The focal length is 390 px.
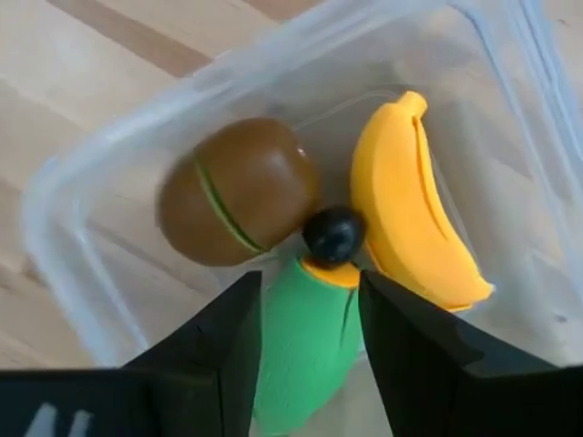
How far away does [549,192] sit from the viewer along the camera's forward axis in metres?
0.19

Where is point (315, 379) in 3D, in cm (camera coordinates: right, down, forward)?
(1.0, 6.6, 16.1)

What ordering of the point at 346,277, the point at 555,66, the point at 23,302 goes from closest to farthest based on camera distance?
the point at 346,277, the point at 555,66, the point at 23,302

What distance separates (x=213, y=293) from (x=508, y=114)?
16.6cm

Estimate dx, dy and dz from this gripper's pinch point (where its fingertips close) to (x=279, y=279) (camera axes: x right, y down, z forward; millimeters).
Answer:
(-11, 6, 51)

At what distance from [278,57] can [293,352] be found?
12.8 cm

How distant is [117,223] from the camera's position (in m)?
0.20

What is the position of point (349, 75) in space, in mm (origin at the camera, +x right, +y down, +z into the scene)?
(26, -64, 178)

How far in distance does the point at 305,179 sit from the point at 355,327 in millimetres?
62

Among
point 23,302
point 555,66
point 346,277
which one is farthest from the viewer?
point 23,302

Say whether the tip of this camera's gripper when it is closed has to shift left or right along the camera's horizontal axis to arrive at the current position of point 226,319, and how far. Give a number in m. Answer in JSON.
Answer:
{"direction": "left", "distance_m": 0.019}

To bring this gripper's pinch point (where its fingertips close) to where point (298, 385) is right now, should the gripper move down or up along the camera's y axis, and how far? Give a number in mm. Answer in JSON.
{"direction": "down", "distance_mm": 50}

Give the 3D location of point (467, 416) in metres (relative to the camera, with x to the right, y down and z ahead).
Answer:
(0.025, 0.029, 0.057)

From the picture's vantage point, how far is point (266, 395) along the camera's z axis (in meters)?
0.16

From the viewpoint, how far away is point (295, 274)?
0.16m

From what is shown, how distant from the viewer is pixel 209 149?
0.14 metres

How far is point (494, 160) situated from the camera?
18.4 cm

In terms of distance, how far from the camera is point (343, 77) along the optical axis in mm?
178

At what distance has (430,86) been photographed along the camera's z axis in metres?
0.18

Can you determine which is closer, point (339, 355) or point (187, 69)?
point (339, 355)

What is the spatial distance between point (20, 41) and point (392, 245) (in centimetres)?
19.6

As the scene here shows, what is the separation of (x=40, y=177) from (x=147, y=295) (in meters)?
0.08

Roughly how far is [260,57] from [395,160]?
78 mm

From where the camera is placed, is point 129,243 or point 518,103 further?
point 129,243

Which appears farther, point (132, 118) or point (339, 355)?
point (132, 118)

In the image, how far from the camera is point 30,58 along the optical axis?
18.3cm

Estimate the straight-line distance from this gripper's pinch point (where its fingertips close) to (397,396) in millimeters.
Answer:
37
